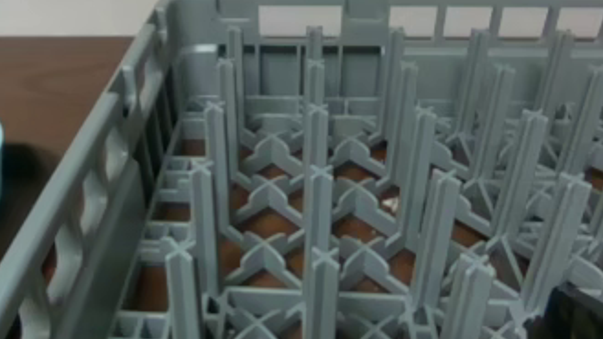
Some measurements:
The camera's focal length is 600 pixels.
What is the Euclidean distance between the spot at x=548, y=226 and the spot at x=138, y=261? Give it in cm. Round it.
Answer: 20 cm.
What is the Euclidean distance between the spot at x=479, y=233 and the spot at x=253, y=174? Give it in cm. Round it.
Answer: 14 cm.
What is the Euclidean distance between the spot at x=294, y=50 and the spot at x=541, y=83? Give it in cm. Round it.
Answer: 18 cm.
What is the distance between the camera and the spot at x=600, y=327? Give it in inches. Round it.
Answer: 3 in.
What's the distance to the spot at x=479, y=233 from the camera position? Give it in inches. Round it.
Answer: 15 in.
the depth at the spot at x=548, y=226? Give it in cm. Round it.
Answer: 28 cm.
